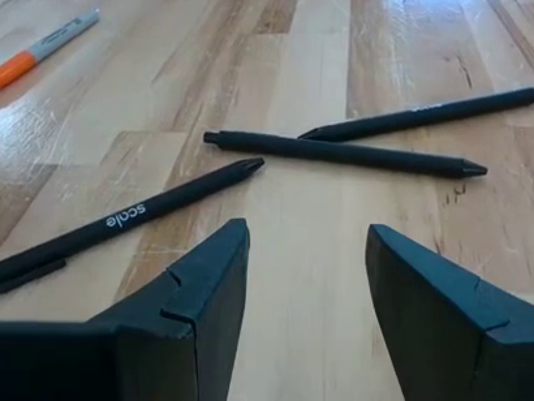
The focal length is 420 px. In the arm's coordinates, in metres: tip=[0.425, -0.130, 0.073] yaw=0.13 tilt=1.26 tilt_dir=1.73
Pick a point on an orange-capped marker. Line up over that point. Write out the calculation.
Orange-capped marker: at (26, 57)
Going straight down, the gripper lands at: (311, 365)
Gap right in the picture ≈ -0.203 m
Gap up in the picture ≈ 0.234 m
Picture right, in the arm's axes = (cos(yaw), sin(yaw)) = (cos(0.13), sin(0.13)) = (0.992, 0.130)
Picture up, in the arm's axes = (-sin(yaw), cos(yaw)) = (-0.130, 0.992)
Move = gap right × picture right + gap up × picture up = -0.203 × (0.992, 0.130) + 0.234 × (-0.130, 0.992) = (-0.232, 0.206) m
Target = tip + move = (0.425, -0.130) + (-0.232, 0.206) = (0.193, 0.076) m
Distance to move = √((-0.232)² + 0.206²) = 0.310 m
Already lined up (within 0.02 m)? 0.310 ≥ 0.02, so no
